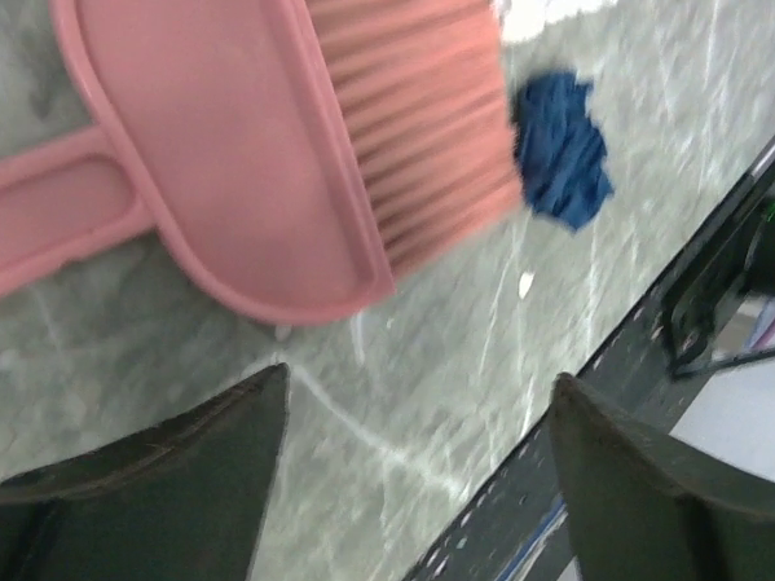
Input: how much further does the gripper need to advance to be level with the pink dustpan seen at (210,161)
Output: 0.031 meters.
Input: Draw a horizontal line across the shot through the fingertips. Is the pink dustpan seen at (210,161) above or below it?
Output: In the shot, the pink dustpan seen at (210,161) is above the fingertips.
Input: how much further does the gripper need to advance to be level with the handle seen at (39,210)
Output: 0.007 meters.
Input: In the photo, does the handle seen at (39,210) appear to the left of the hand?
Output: Yes
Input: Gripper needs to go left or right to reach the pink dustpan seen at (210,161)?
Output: Hmm, left.
